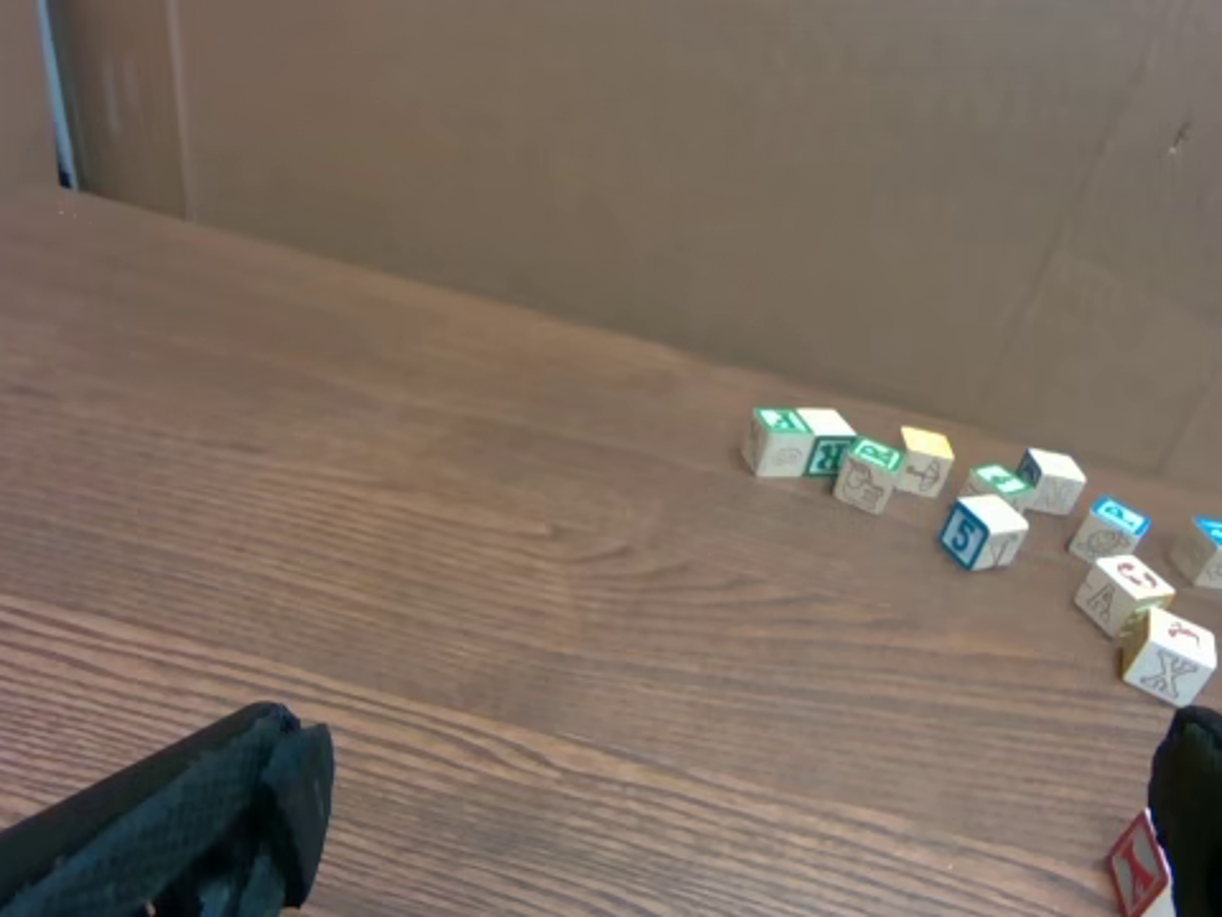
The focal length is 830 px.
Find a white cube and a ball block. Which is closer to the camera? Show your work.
White cube: pixel (1169, 648), depth ≈ 38.4 cm
Ball block: pixel (981, 536), depth ≈ 44.6 cm
Comparison: 38.4 < 44.6
Closer to the camera: white cube
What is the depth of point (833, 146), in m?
0.56
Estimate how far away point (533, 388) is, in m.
0.52
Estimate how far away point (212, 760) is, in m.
0.08
